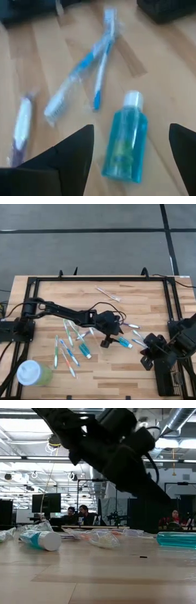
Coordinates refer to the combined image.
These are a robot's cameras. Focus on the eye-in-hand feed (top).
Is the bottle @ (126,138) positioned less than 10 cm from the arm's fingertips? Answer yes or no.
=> Yes.
